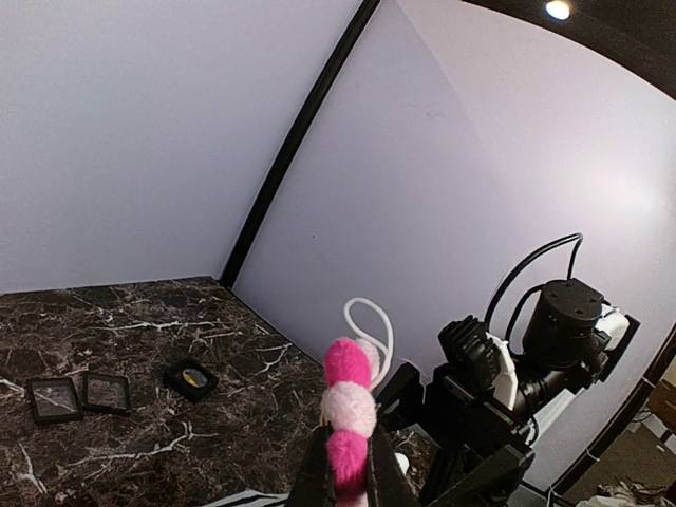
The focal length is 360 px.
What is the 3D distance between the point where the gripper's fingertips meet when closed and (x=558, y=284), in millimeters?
265

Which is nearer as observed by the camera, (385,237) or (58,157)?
(58,157)

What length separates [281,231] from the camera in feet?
3.04

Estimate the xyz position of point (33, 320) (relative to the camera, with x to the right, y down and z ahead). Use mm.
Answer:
(-483, 113, 432)

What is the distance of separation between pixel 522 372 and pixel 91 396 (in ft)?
1.71

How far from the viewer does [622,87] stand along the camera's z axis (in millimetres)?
557

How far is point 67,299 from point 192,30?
52.7cm

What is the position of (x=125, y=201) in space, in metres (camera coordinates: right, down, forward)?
(-0.392, -0.091, 0.596)

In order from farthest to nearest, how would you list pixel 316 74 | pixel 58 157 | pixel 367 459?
pixel 316 74 > pixel 58 157 > pixel 367 459

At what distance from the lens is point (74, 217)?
51.5 centimetres

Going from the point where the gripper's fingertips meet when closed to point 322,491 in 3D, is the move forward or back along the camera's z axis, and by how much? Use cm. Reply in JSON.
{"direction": "back", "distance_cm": 3.0}

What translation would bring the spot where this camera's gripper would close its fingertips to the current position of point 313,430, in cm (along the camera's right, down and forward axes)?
(-4.0, 26.0, 48.6)

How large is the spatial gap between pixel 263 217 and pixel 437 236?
45.9 centimetres

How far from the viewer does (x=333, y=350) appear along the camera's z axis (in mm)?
97

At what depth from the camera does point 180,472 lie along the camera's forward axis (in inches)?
14.60

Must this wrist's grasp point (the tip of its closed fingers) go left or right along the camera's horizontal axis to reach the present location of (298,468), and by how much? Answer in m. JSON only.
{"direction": "left", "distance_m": 0.058}

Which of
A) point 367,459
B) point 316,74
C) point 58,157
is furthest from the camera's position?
point 316,74

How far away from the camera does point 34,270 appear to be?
48.1 centimetres

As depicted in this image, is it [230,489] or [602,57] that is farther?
[602,57]

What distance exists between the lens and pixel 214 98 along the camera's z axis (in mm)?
645

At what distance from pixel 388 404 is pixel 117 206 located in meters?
0.58

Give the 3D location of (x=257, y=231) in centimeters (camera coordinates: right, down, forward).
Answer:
(-20.8, -4.9, 95.7)

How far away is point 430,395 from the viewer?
1.010ft

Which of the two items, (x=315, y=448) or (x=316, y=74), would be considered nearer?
(x=315, y=448)

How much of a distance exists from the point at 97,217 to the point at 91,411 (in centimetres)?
34.9

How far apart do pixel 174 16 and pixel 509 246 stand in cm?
76.0

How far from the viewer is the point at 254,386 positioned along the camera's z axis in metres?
0.62
